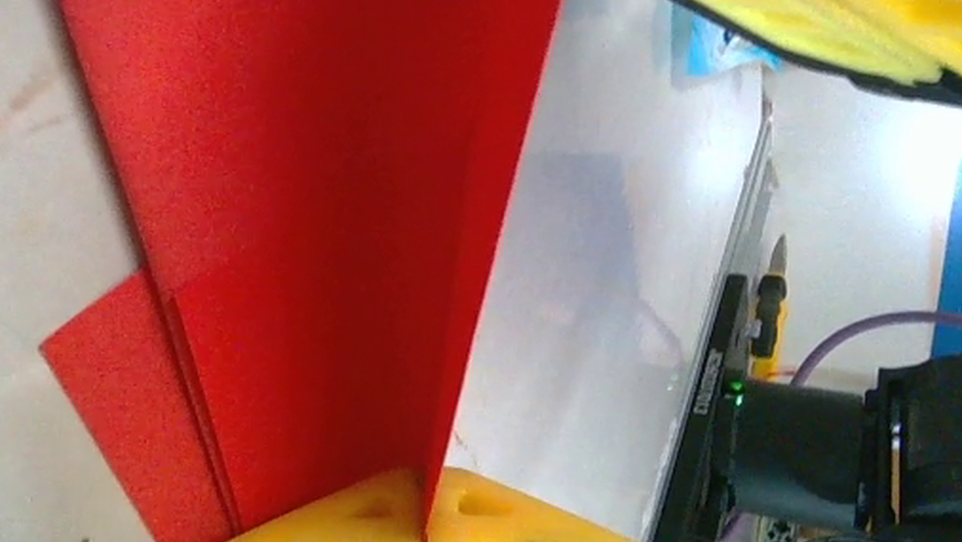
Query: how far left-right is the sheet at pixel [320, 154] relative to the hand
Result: left by 11 mm
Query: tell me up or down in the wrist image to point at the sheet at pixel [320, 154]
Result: up
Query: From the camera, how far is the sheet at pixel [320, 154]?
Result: approximately 78 mm
